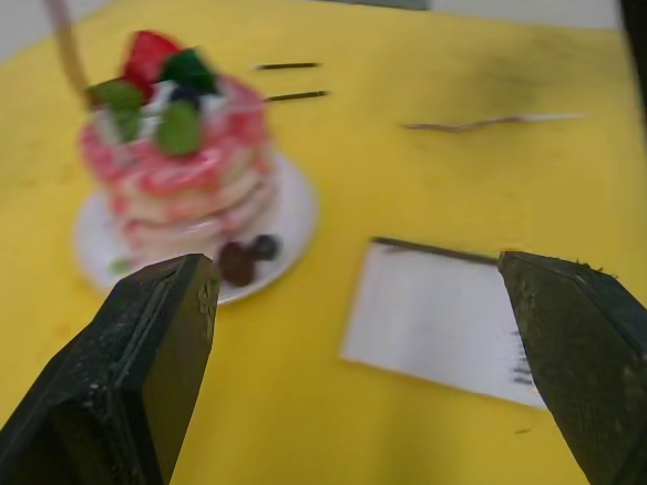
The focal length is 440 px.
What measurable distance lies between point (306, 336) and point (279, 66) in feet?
0.802

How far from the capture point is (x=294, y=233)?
8.45 inches

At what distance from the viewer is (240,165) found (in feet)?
0.588

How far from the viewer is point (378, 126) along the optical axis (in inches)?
11.68

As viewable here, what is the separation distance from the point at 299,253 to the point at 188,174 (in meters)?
0.065

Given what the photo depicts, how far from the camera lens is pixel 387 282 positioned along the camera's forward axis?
205 mm

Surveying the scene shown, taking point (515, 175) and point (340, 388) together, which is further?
point (515, 175)

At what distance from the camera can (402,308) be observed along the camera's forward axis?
0.642 feet

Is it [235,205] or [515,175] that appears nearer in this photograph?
[235,205]

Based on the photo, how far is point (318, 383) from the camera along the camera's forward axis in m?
0.177

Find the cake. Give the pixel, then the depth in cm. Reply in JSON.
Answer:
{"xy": [181, 163], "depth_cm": 16.7}

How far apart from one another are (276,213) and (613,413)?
6.57 inches

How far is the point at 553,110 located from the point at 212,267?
0.303 meters

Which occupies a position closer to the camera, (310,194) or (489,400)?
(489,400)

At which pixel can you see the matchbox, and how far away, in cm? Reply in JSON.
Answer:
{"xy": [452, 326], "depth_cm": 18.9}

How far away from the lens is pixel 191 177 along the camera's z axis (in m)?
0.169

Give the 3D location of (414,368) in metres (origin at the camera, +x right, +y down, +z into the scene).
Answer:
(0.037, 0.051, 0.177)

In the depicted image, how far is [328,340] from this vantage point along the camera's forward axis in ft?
0.624

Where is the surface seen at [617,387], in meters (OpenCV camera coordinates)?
(0.043, 0.021, 0.064)
